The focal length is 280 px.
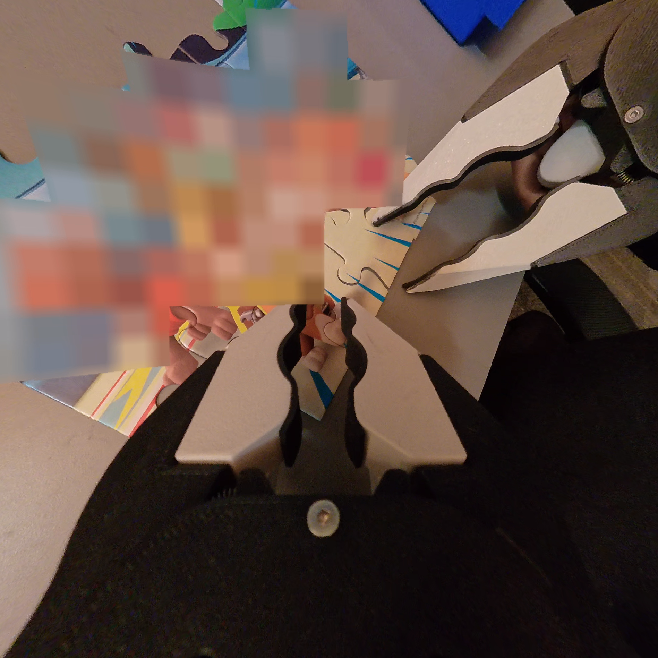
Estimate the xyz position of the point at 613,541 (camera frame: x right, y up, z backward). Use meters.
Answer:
(0.132, -0.098, -0.130)

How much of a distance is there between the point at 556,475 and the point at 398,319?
0.121m

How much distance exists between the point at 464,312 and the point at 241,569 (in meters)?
0.193

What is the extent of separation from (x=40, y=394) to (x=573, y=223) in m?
0.242

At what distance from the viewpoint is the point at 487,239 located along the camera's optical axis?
145 mm

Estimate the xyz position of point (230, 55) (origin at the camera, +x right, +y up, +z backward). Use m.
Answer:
(-0.058, 0.161, -0.164)

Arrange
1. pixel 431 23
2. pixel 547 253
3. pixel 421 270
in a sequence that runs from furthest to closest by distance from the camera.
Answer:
pixel 431 23 > pixel 421 270 > pixel 547 253

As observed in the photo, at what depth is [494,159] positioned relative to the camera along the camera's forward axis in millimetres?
147

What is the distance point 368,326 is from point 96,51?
19.2cm

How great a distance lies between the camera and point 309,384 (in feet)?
0.486

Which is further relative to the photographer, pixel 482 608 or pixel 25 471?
pixel 25 471

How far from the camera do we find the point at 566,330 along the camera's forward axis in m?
0.330

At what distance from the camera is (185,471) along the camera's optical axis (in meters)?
0.061

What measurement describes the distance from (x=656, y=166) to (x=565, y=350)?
0.141m

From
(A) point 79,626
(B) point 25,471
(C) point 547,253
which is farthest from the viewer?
(C) point 547,253

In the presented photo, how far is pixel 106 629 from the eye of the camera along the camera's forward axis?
1.52 inches

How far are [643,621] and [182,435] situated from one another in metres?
0.194

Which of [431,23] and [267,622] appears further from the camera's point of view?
[431,23]

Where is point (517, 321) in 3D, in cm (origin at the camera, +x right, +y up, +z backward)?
(22.6, 0.9, -33.3)

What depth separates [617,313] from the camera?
33.6 centimetres

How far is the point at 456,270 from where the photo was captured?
0.505ft

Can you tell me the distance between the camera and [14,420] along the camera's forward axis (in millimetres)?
106

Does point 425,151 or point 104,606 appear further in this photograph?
point 425,151
